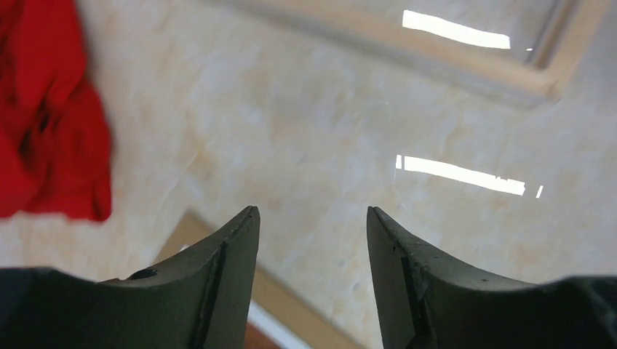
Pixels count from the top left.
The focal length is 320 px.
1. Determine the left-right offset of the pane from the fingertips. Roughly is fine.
It's 13cm right.
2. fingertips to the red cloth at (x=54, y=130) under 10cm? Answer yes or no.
No
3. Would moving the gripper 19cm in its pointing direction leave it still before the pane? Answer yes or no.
No
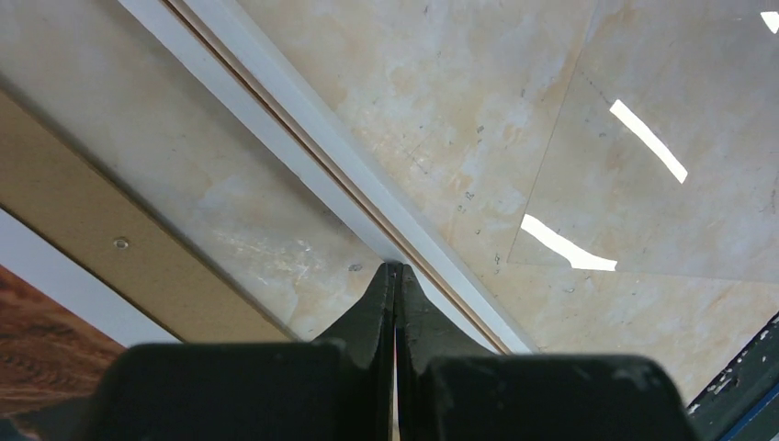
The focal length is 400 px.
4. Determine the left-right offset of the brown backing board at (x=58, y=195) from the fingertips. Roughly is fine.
It's 11cm left.
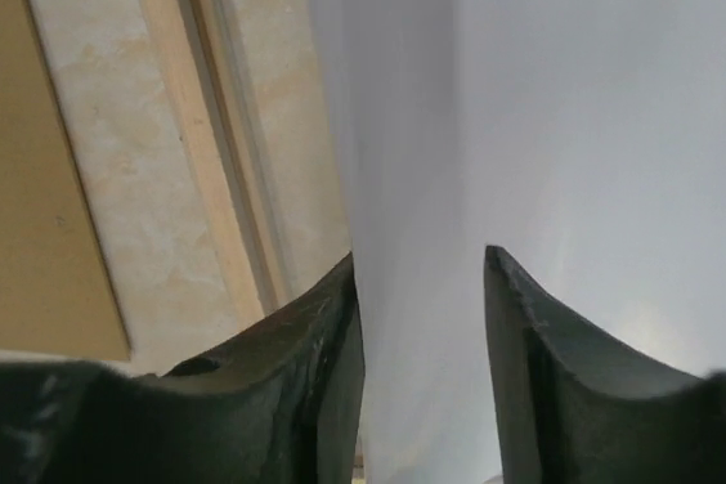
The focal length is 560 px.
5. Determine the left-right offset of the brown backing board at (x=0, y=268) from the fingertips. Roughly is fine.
It's 22cm left.
